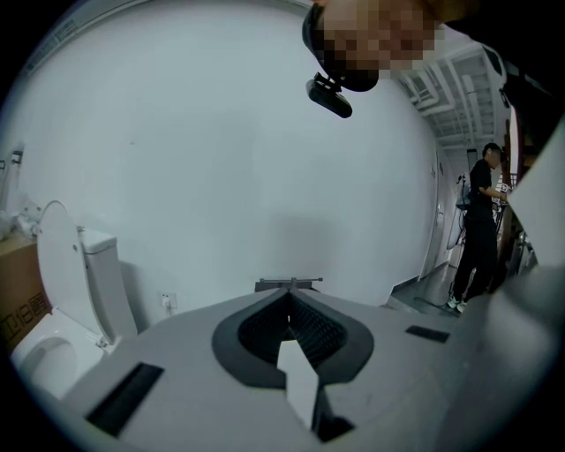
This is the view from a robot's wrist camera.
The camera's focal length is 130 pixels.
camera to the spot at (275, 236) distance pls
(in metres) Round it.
0.53 metres.
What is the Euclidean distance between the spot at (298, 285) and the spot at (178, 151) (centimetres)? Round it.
75 centimetres.
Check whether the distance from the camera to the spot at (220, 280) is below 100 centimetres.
Yes.
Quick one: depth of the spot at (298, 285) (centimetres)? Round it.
60 centimetres.
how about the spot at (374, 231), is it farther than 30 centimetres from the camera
Yes.
